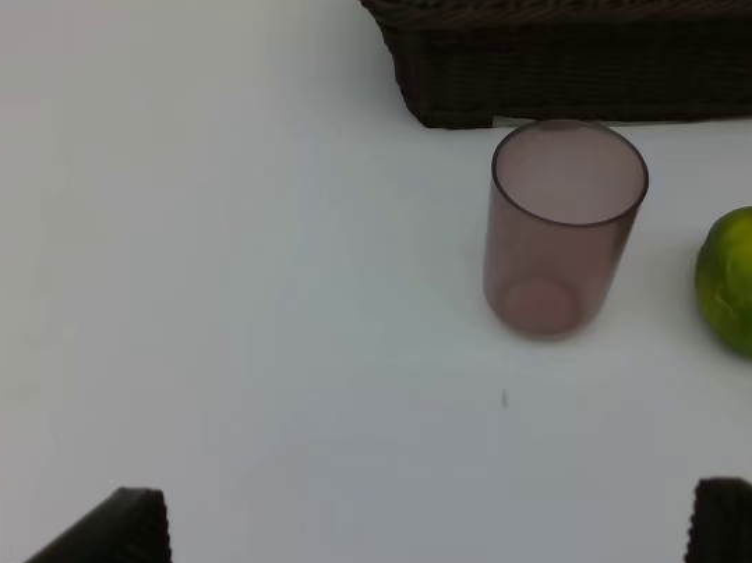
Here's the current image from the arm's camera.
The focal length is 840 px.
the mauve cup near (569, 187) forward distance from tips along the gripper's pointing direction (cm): 28
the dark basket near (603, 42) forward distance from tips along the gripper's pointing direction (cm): 38
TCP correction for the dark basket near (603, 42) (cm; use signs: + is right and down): (11, -2)
